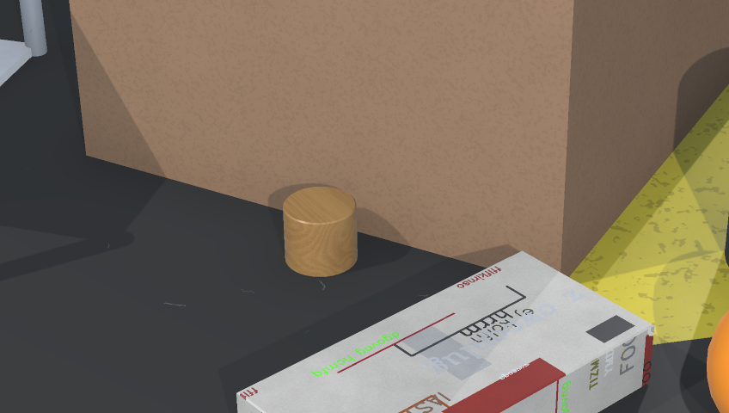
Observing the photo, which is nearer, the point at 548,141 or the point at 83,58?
the point at 548,141

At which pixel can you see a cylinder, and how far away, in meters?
(320, 231), 0.901 meters

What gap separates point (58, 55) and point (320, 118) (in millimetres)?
282

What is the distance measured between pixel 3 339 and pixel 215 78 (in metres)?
0.18

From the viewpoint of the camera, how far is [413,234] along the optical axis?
3.068 ft

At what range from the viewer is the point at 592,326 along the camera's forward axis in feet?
2.67

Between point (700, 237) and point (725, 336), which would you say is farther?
point (700, 237)

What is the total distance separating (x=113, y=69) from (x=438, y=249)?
0.21 metres

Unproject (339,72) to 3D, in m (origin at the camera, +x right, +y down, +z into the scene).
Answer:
(-0.013, -0.069, 0.910)

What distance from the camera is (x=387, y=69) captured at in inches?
35.18

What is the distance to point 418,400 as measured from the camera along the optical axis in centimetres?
76.9

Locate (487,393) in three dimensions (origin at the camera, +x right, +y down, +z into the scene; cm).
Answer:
(5.3, 8.2, 77.2)

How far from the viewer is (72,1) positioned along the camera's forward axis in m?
0.98

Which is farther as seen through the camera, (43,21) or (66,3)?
(66,3)

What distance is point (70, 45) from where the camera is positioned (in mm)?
1159

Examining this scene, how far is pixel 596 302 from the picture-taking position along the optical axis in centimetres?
83.2

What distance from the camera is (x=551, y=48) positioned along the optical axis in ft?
2.75

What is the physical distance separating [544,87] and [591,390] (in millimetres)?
150
